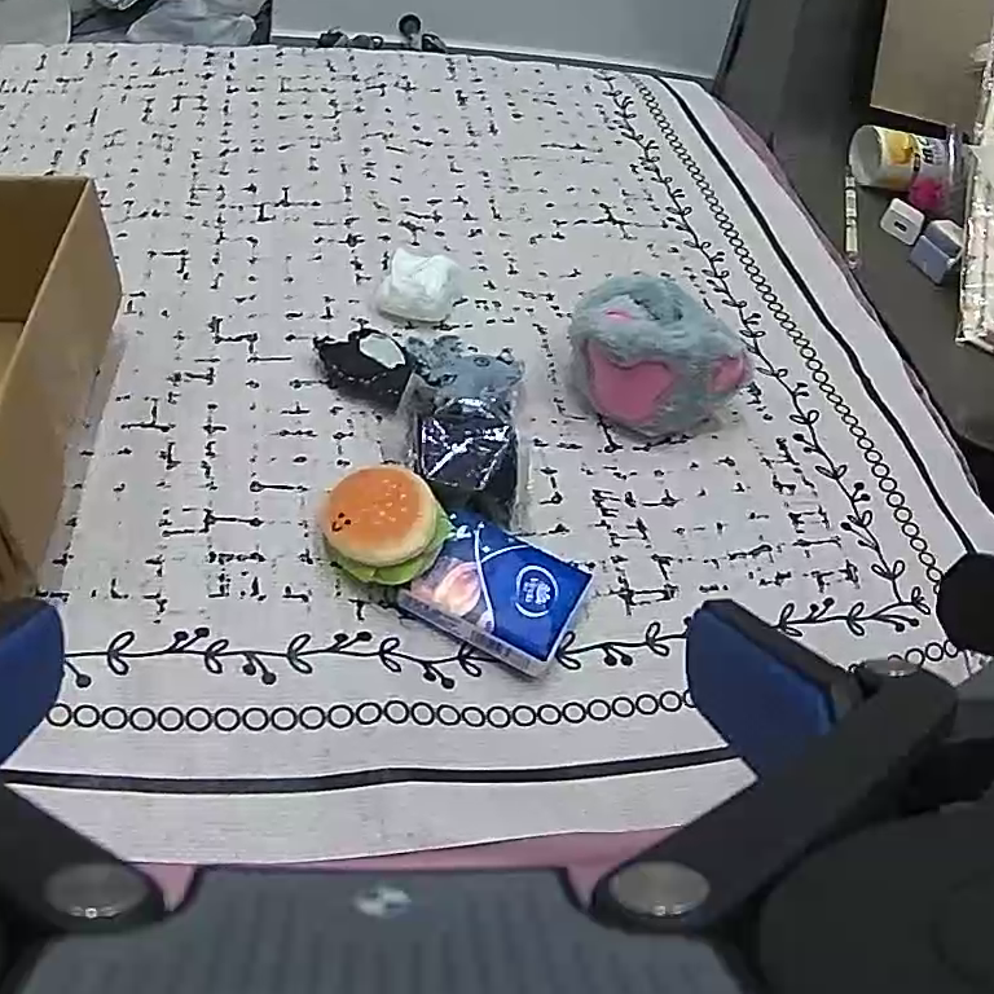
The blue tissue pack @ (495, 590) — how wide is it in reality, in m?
roughly 0.065 m
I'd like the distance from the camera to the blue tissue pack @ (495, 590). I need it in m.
Roughly 0.407 m from the viewpoint.
